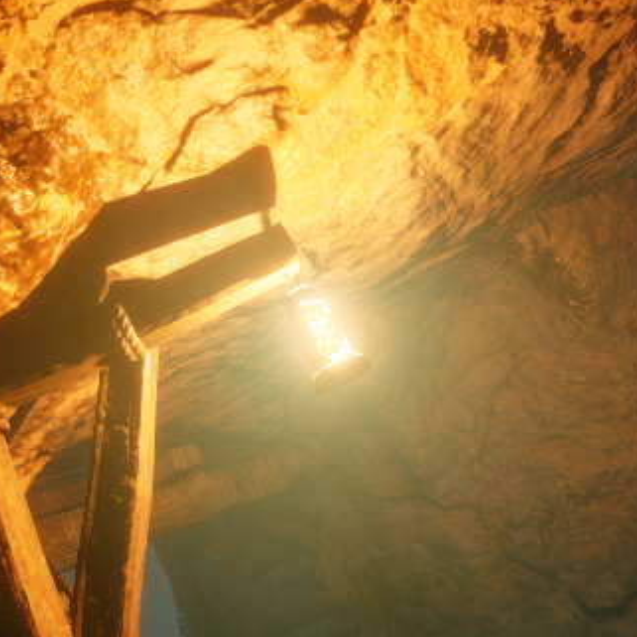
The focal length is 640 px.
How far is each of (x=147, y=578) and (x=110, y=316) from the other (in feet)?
76.5

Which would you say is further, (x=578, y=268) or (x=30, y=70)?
(x=578, y=268)

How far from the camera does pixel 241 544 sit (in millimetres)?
7750

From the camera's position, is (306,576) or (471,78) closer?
(471,78)

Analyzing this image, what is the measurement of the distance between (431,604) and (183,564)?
124 inches

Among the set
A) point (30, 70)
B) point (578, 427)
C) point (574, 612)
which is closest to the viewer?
point (30, 70)

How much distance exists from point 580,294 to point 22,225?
4.51m

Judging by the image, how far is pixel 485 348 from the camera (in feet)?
19.9

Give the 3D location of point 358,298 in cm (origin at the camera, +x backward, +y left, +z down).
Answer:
(-483, -32, -15)

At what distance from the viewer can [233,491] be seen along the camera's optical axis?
17.1 ft

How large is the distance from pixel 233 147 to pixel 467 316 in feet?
13.2

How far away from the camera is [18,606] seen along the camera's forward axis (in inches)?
81.6

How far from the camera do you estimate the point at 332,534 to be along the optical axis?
639 cm

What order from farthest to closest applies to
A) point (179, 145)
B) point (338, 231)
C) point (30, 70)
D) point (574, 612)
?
point (574, 612)
point (338, 231)
point (179, 145)
point (30, 70)

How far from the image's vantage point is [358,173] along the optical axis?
2.91 metres

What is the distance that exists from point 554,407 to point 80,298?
438 cm

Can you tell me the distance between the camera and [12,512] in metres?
2.21

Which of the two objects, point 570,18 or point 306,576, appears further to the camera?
point 306,576

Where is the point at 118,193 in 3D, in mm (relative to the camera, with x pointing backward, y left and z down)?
(-2412, 732, -462)

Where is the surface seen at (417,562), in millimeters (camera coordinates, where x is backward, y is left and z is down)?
(-6518, -1047, 2534)

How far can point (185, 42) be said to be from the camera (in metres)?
1.94

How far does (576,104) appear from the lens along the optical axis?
11.3ft

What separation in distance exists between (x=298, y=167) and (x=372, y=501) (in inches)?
188
